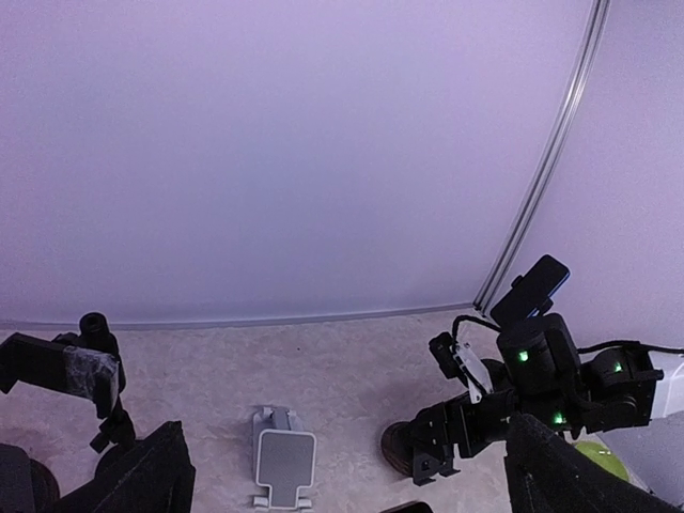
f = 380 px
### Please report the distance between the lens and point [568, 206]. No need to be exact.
30 inches

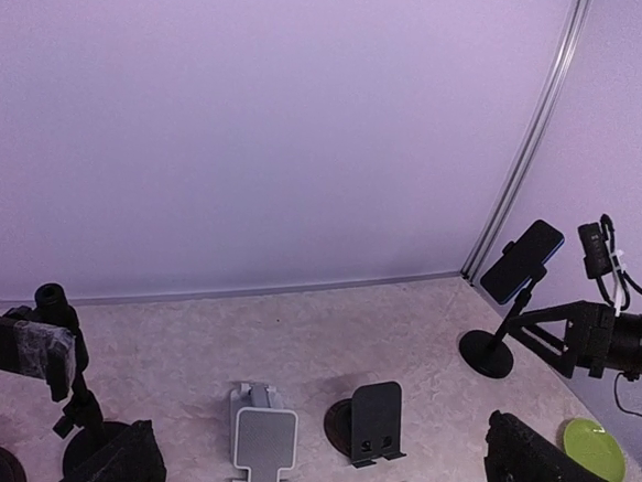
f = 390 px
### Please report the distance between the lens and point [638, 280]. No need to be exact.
23 inches

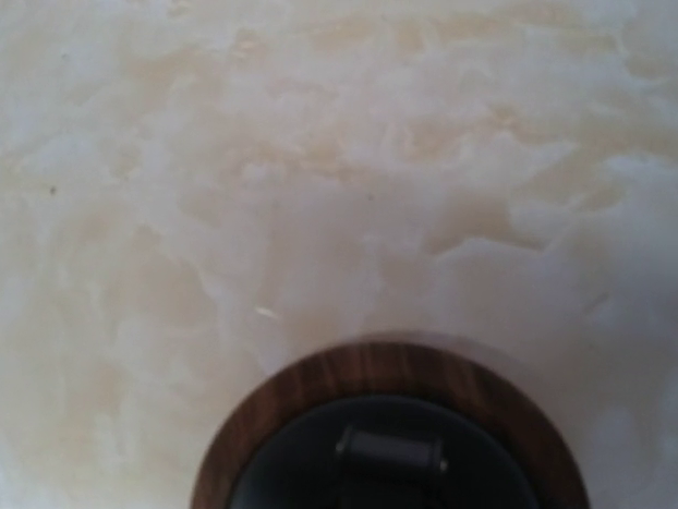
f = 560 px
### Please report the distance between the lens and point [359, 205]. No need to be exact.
5 inches

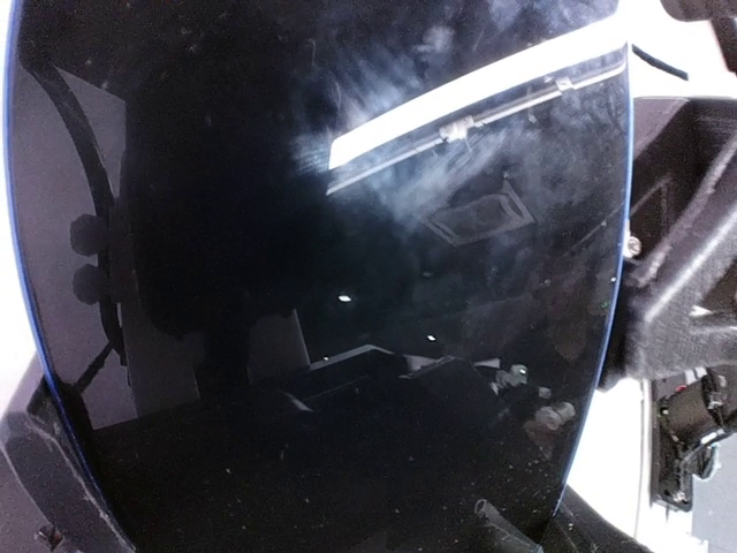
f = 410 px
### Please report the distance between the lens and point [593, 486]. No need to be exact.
11 inches

